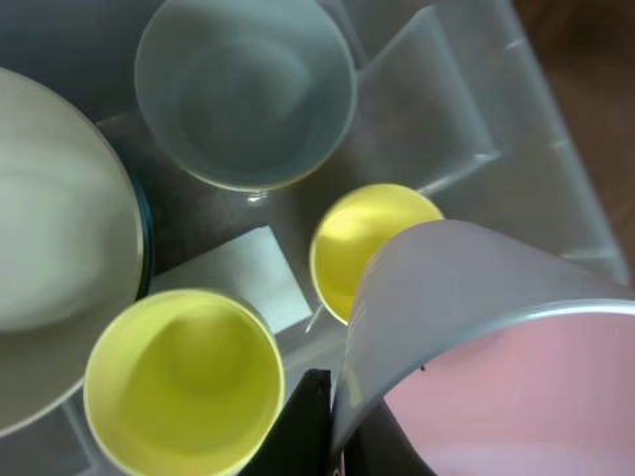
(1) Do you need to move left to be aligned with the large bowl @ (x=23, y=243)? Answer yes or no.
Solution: yes
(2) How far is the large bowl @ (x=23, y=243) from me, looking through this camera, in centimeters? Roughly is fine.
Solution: 24cm
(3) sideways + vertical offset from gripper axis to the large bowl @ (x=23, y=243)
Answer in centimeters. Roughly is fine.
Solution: left: 17cm / down: 4cm
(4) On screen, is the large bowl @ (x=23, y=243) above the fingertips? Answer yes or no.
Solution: yes
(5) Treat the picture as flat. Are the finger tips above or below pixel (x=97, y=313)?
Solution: below
